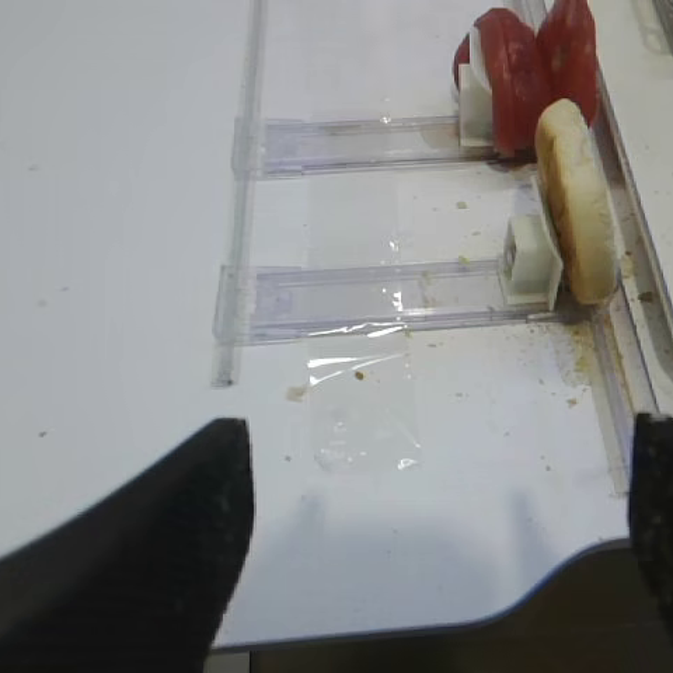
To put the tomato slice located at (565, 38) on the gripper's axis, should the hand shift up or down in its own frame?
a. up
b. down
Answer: a. up
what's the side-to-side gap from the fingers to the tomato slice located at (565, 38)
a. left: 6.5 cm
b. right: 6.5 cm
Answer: b. right: 6.5 cm
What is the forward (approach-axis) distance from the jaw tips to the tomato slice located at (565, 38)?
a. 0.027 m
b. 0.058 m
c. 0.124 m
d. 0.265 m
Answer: d. 0.265 m
